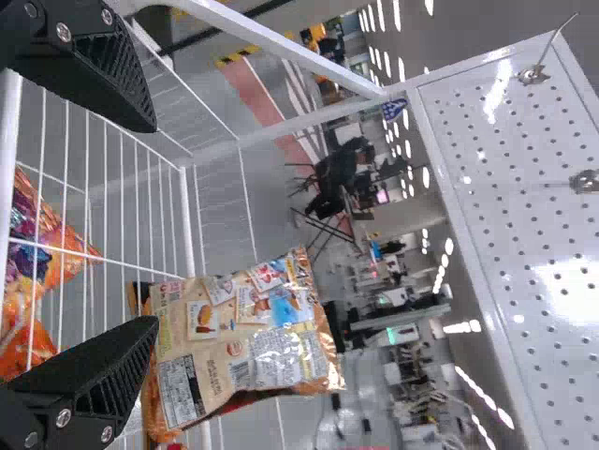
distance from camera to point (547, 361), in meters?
~0.36 meters
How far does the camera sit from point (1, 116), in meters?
~0.30 meters
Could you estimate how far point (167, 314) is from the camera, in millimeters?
~377 millimeters
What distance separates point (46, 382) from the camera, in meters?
~0.10 meters
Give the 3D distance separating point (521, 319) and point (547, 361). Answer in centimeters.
~4 centimeters
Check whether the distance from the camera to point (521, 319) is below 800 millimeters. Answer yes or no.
Yes
